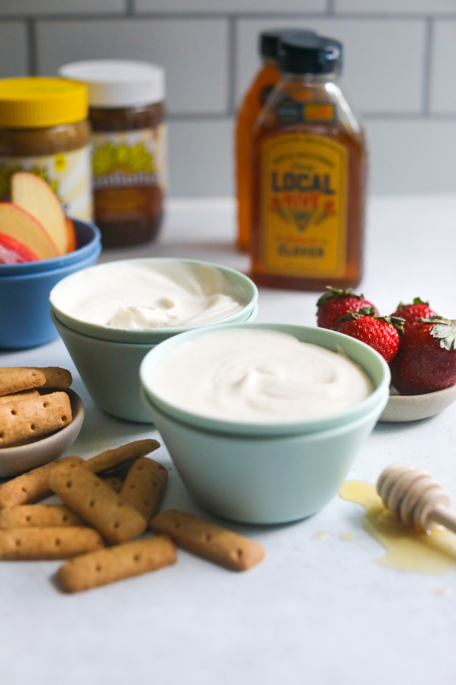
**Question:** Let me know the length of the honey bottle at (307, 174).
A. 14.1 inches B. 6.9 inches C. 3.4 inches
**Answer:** B. 6.9 inches

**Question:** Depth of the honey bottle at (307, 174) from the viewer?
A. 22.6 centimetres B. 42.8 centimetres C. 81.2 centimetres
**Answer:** C. 81.2 centimetres

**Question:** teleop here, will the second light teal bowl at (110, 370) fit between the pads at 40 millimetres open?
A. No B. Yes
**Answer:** A. No

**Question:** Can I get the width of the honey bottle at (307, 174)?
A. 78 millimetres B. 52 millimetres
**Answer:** A. 78 millimetres

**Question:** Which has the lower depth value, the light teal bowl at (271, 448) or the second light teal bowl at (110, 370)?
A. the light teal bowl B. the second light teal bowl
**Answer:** A. the light teal bowl

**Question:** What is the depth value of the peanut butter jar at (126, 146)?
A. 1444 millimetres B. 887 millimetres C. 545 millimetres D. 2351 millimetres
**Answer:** B. 887 millimetres

